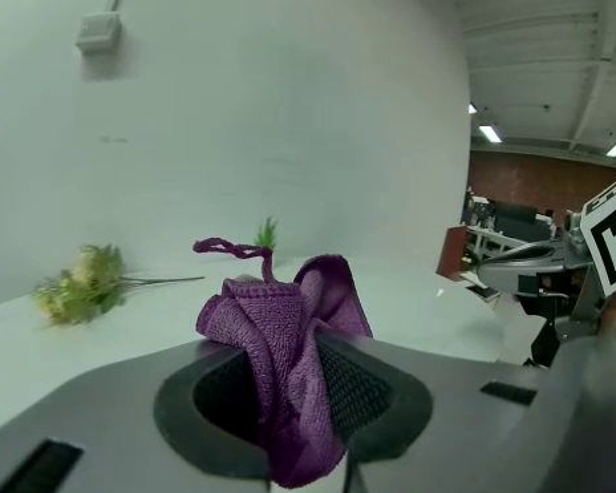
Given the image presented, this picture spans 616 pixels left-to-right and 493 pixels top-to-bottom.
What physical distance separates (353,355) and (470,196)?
11.981ft

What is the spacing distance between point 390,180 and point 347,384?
2.713 feet

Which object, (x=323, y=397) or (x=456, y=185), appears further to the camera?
(x=456, y=185)

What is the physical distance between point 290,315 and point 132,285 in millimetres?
428

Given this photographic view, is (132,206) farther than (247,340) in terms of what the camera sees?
Yes

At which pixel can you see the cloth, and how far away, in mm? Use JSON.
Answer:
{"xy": [280, 352], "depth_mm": 90}

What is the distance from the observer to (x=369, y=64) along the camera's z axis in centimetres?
54.4

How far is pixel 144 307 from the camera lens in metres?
0.287

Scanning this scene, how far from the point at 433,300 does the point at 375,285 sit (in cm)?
13.1

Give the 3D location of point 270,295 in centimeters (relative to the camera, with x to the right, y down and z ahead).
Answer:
(-1.8, 2.4, 9.4)

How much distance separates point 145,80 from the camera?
267 millimetres

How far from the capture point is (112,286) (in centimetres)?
27.9

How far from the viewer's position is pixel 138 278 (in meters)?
0.362

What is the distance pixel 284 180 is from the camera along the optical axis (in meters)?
0.528

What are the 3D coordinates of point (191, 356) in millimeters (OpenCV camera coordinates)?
(-47, 47, 70)

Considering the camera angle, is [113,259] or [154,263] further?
[154,263]

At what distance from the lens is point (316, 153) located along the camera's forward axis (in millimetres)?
553

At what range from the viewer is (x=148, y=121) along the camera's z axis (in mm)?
307
